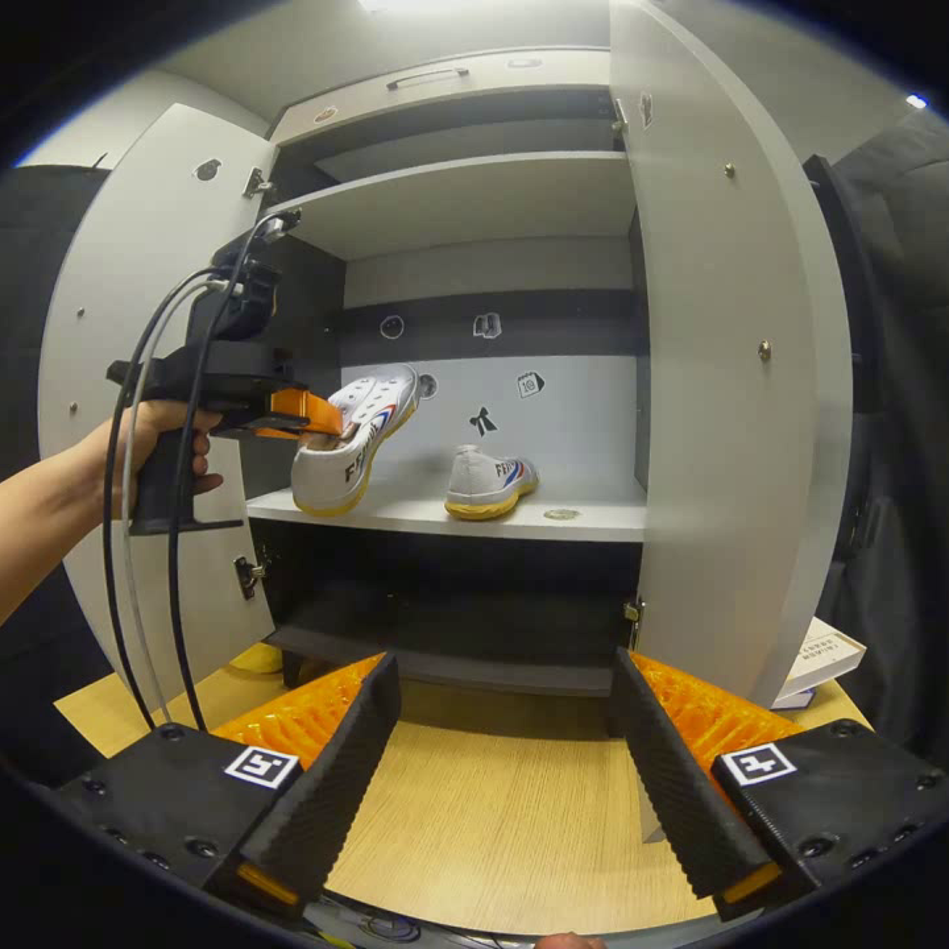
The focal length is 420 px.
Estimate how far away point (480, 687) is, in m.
0.398
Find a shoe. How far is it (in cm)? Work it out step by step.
Location: (494, 483)
Edges: (451, 477), (519, 497)
Size in the image = sqrt((519 - 451)**2 + (497 - 477)**2) = 71 px
True size ~ 7.0 cm
Depth = focal length * true size / size in the image = 420 * 7.0 / 71 = 41.4 cm
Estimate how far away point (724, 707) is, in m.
0.092
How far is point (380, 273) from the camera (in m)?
0.611
